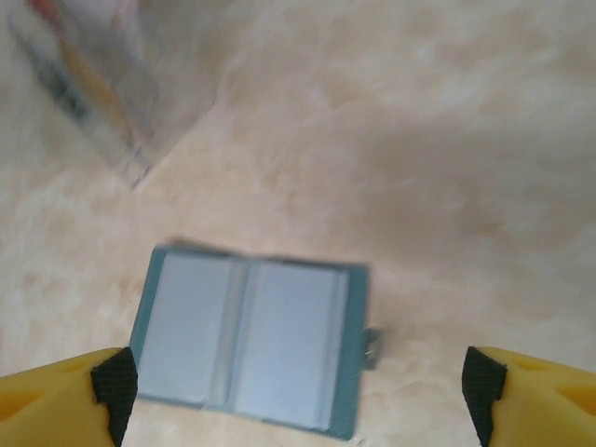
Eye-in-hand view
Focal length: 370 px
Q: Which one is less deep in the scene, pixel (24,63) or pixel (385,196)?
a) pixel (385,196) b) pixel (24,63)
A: a)
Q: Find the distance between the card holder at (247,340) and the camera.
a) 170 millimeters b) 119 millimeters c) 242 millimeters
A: c)
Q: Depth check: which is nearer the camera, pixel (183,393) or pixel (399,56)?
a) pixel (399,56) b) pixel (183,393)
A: b)
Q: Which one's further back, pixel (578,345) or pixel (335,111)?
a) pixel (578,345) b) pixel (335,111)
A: b)
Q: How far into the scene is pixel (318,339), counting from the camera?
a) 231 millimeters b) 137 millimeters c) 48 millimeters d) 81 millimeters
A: a)
